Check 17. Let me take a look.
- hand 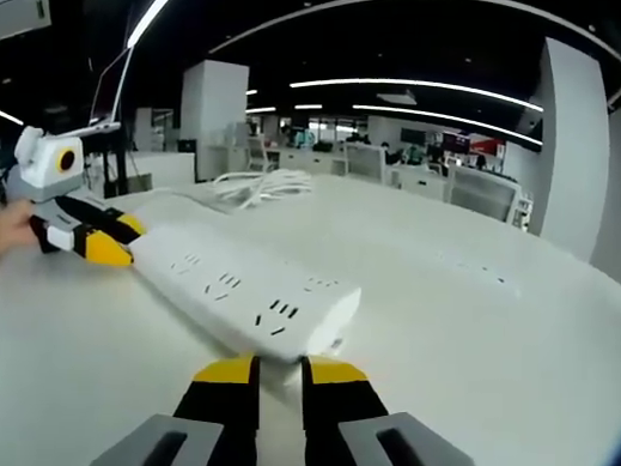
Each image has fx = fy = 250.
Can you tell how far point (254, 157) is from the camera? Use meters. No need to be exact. 3.5 m.
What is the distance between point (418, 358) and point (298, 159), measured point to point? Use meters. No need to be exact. 2.9 m.
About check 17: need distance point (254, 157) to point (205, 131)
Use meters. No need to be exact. 1.4 m.
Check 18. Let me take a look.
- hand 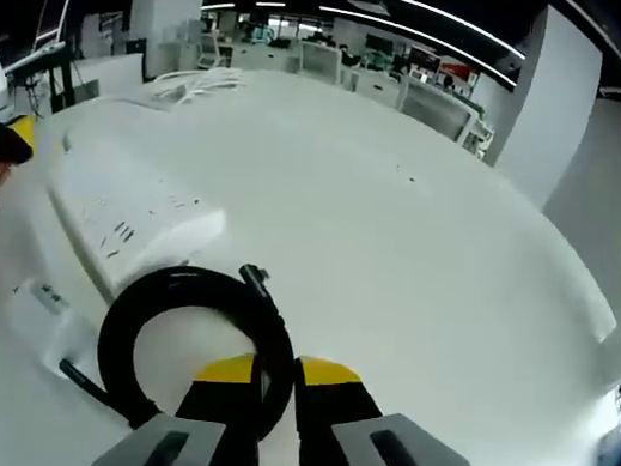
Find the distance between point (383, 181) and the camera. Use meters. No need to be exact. 0.3 m.
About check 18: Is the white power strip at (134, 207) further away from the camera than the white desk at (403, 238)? No.
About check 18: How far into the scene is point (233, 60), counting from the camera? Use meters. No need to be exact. 2.4 m.
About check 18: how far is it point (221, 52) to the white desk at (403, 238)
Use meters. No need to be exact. 3.4 m.
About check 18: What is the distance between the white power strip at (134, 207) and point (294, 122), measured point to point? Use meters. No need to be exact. 0.3 m.
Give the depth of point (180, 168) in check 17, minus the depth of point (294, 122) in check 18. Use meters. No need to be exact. 1.5 m.
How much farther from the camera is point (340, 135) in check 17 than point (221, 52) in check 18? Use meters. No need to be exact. 2.6 m.
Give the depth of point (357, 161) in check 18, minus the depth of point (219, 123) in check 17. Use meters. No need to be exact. -3.8 m.
